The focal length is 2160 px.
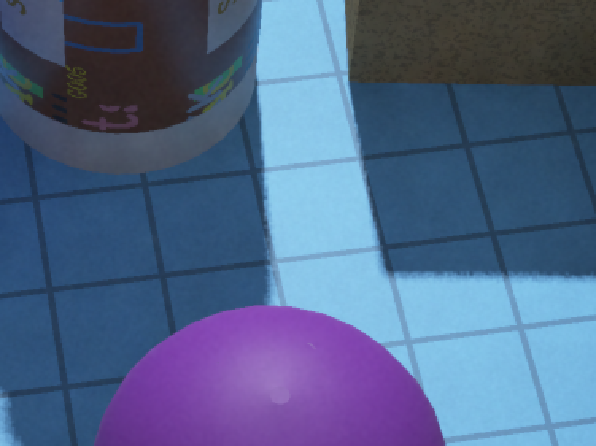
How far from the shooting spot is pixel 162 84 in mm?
454

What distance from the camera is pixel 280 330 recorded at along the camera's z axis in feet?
1.257

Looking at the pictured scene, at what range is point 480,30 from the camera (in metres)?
0.482

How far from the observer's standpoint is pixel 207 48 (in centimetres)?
45.2

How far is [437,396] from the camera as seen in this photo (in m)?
0.451
